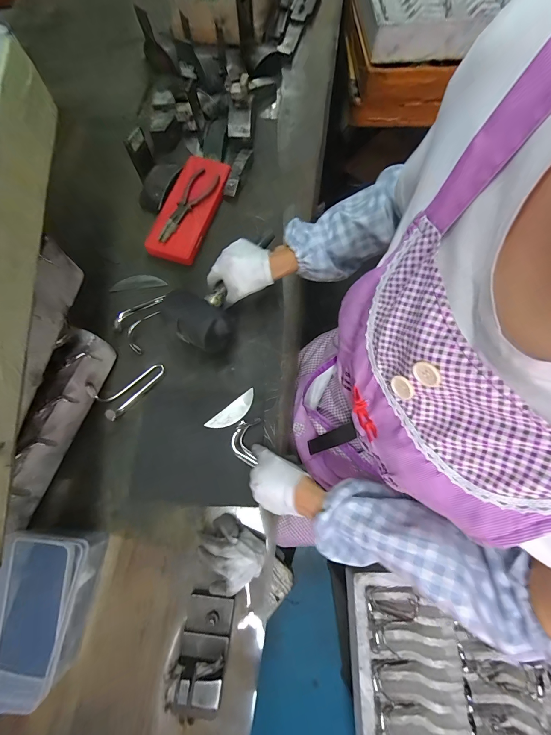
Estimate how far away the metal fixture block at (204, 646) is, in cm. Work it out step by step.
Edges: (211, 595), (191, 717)
Actual size across the line of sight ≈ 16.2 cm
Size in pixels = √((211 - 191)² + (717 - 595)²) = 124 px
Focal length ≈ 300 px
Depth = focal length · actual size / size in pixels = 300 · 16.2 / 124 = 39.2 cm
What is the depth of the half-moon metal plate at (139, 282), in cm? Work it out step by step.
Edges: (110, 289), (167, 283)
Actual size across the line of sight ≈ 11.5 cm
Size in pixels = √((167 - 110)² + (289 - 283)²) = 57 px
Depth = focal length · actual size / size in pixels = 300 · 11.5 / 57 = 60.5 cm
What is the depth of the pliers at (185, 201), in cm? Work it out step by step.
Edges: (205, 172), (159, 235)
Actual size across the line of sight ≈ 16.2 cm
Size in pixels = √((205 - 159)² + (235 - 172)²) = 78 px
Depth = focal length · actual size / size in pixels = 300 · 16.2 / 78 = 62.3 cm
